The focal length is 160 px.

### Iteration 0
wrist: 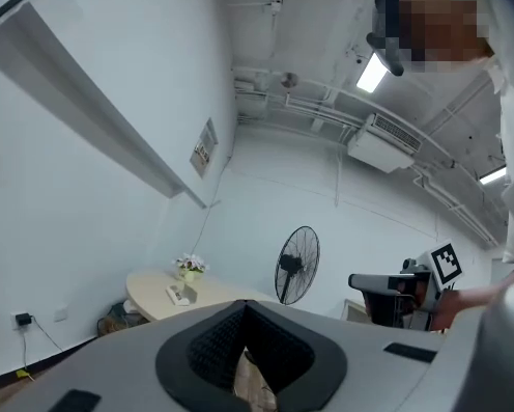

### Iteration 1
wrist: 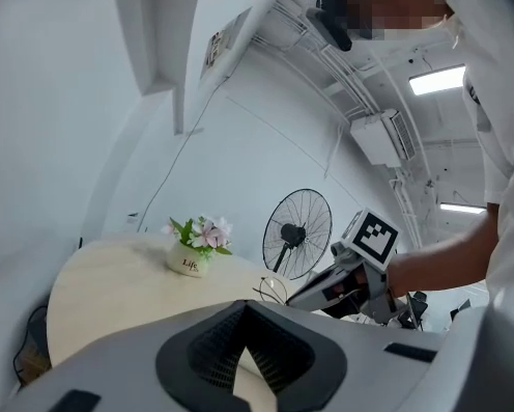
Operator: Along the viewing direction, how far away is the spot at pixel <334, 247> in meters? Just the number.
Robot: 0.24
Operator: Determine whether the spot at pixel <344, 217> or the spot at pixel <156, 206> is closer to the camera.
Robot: spot at pixel <156, 206>
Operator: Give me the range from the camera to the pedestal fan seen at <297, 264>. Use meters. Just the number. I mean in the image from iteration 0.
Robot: 1.44
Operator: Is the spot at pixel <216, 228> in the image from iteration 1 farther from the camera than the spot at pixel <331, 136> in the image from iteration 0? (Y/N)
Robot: N.
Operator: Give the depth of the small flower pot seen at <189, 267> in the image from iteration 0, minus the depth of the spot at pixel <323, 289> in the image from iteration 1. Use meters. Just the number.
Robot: 0.70
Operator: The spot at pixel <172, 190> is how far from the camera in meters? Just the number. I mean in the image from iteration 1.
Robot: 1.36
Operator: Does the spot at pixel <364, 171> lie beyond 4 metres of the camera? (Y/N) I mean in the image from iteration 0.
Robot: N.
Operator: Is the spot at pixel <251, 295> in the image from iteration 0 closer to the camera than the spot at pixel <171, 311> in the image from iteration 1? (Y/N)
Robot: N.
